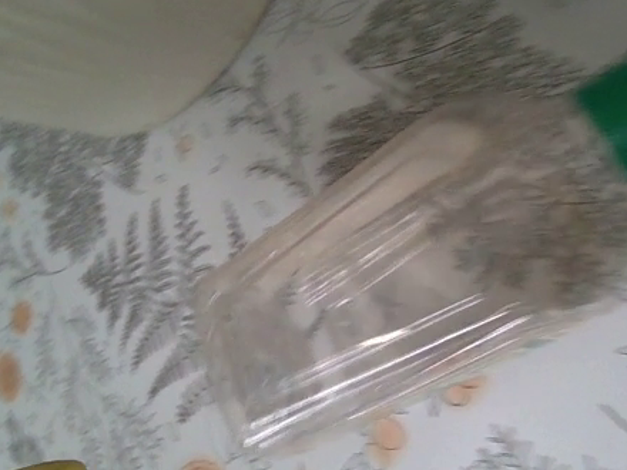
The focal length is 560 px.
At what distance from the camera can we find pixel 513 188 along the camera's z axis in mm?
167

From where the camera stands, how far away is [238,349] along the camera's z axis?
230 millimetres

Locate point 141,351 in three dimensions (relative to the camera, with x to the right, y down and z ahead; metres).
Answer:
(-0.081, 0.055, 0.268)

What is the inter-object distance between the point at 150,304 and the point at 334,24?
14.9 centimetres

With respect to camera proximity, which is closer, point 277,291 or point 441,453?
point 441,453

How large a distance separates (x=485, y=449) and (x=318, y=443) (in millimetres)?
64

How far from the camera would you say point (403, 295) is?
18.6 cm

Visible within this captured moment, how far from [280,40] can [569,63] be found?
117 millimetres

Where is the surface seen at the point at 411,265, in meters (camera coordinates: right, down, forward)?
(0.033, 0.010, 0.186)

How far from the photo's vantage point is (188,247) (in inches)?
10.02

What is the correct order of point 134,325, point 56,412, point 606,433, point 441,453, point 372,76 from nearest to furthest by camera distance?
point 606,433 < point 441,453 < point 372,76 < point 134,325 < point 56,412

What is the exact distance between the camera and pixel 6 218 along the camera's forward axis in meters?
0.357

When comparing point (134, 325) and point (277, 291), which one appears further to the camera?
point (134, 325)

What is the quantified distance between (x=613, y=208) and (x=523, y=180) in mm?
27

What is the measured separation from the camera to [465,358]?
0.560ft

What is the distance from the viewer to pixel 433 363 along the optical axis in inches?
6.97

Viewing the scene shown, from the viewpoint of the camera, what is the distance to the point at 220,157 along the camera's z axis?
247 mm
